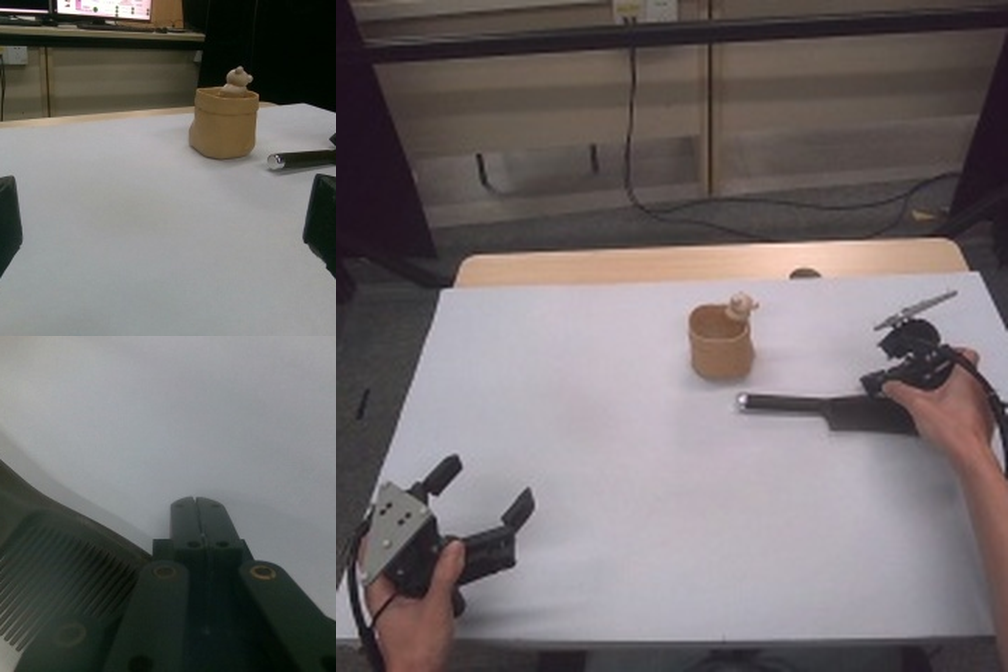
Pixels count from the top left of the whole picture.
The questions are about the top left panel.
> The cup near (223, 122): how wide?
7.7 centimetres
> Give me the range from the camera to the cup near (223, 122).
35.6 centimetres
